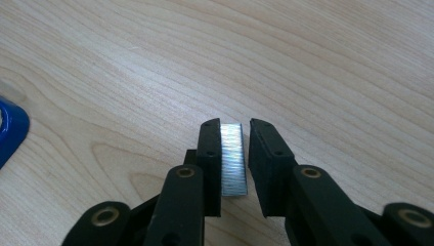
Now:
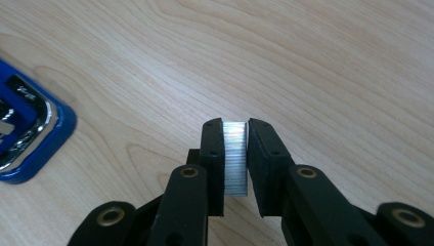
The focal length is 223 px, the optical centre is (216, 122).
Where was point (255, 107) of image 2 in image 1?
[233, 89]
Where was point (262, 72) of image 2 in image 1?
[238, 49]
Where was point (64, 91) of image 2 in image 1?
[12, 90]
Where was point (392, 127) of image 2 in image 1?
[381, 99]
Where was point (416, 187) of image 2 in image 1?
[409, 160]
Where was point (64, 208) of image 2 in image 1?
[22, 225]
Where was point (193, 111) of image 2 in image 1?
[165, 99]
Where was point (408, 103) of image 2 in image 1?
[396, 71]
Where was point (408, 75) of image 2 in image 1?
[394, 41]
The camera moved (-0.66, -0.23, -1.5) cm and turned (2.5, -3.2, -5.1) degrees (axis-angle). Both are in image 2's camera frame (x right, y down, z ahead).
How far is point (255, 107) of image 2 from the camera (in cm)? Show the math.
Same point in image 1: (233, 89)
Lens distortion: small
With the camera's turn undone = (233, 89) rotated by (-2.5, 3.2, 5.1) degrees = (248, 101)
Disparity in x = 248 - 255 = -7 px, too small to triangulate
Depth ≈ 14.3 cm
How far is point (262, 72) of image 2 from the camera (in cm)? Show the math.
Same point in image 1: (238, 49)
Lens distortion: small
With the camera's turn undone = (238, 49) rotated by (-2.5, 3.2, 5.1) degrees = (256, 62)
Disparity in y = 62 - 72 = -10 px
Pixels from centre = 62 - 122 = -60 px
Depth = (focal length · move down - pixels from centre · move ahead) / disparity = (223 · (-0.23) - (-60) · (-1.5)) / (-10) = (-51.29 - 90) / (-10) = -141.29 / (-10) = 14.1 cm
